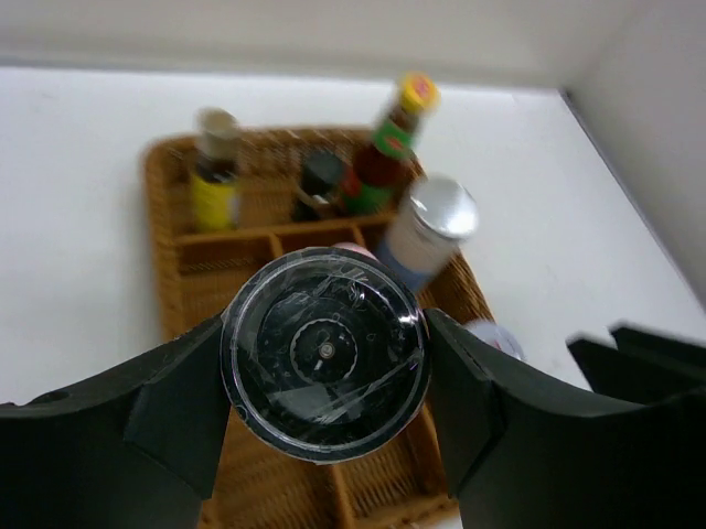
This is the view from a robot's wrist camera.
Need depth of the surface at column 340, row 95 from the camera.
Somewhere near 616 millimetres.
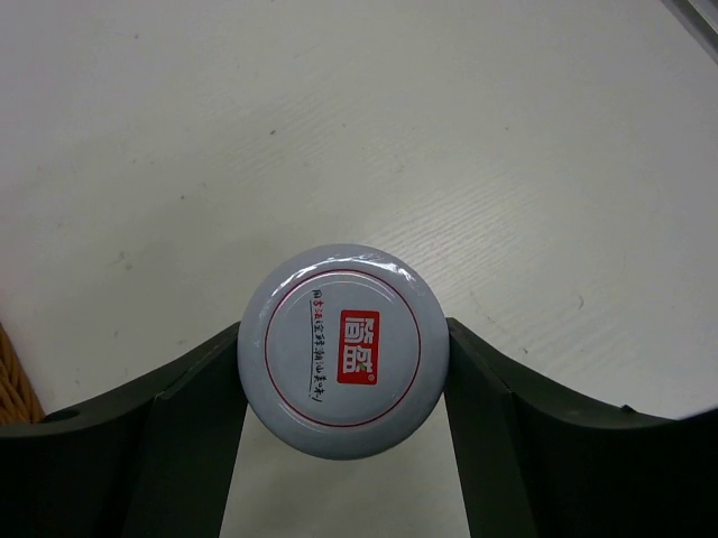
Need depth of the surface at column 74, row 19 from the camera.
Somewhere near 266 millimetres.
